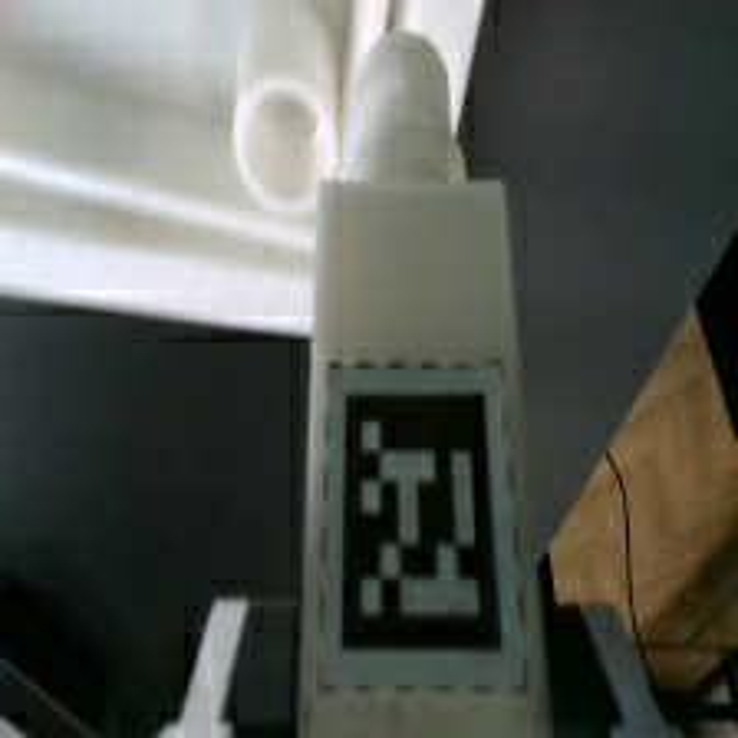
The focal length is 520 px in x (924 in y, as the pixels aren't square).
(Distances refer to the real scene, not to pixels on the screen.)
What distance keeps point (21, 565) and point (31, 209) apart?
209mm

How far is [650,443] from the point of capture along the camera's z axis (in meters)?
1.710

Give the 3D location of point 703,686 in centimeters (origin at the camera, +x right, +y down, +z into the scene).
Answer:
(148.8, 82.4, 235.4)

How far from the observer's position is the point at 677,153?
0.212 meters

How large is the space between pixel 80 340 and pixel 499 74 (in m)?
0.195

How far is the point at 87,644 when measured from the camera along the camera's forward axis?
0.393m

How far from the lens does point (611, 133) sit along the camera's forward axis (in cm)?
20.6

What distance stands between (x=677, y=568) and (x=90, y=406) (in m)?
2.370

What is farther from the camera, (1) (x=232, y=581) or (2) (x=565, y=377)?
(1) (x=232, y=581)

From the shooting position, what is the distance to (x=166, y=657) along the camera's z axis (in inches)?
16.21

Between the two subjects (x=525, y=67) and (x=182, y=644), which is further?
(x=182, y=644)

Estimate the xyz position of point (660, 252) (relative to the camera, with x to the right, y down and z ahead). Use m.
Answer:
(0.131, -0.029, 0.238)

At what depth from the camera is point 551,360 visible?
0.269m

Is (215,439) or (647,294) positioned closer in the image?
(647,294)

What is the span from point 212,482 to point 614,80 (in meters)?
0.234

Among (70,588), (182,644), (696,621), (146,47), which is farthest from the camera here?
(696,621)

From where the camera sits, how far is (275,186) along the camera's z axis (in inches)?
7.16

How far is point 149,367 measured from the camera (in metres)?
0.252

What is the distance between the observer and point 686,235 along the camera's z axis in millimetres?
235

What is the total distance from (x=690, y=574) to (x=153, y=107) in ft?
8.143

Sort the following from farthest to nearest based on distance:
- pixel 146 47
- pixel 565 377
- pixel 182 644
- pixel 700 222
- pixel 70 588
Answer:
pixel 182 644, pixel 70 588, pixel 565 377, pixel 700 222, pixel 146 47

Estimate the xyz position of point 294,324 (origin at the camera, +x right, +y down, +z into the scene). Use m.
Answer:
(-0.032, -0.009, 0.210)

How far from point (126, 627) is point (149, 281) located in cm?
25.0
